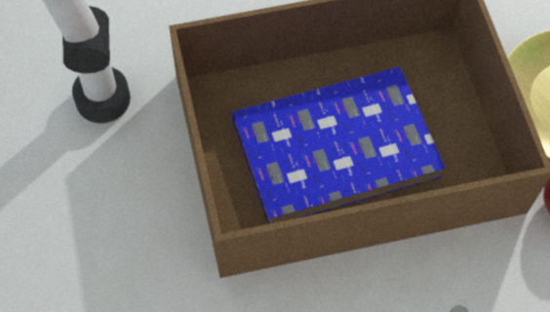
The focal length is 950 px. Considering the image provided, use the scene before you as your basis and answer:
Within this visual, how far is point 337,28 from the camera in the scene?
1276mm

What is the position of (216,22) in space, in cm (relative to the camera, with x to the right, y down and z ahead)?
(-7.5, -16.8, 120.0)

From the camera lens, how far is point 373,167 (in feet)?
3.965

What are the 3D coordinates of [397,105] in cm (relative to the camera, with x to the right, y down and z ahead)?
(16.1, -6.6, 125.1)

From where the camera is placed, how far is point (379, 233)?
1157mm

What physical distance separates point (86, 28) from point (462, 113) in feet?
1.676

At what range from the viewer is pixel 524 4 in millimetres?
1366

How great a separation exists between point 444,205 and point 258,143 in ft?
0.828

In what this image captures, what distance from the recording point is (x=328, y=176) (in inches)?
47.29

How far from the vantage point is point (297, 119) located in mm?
1239

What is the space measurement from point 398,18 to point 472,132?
0.183 m

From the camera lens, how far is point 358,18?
1.265 m

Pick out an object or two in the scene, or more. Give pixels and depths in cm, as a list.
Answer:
- book (336, 145): 122.2 cm

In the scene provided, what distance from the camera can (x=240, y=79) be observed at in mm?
1297

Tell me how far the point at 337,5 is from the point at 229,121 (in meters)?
0.209
